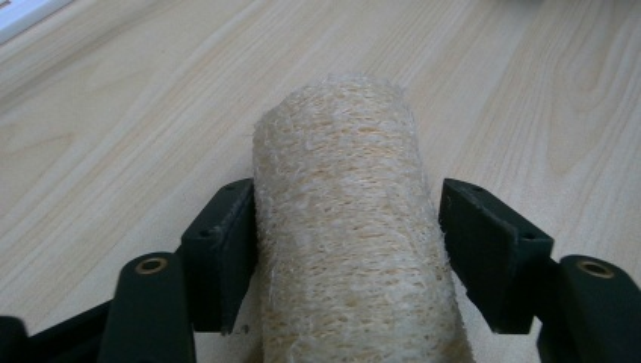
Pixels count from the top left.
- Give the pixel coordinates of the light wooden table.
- x=114, y=136
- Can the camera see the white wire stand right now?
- Nope
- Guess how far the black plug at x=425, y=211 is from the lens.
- Not visible
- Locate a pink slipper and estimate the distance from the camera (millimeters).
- Pink slipper not visible
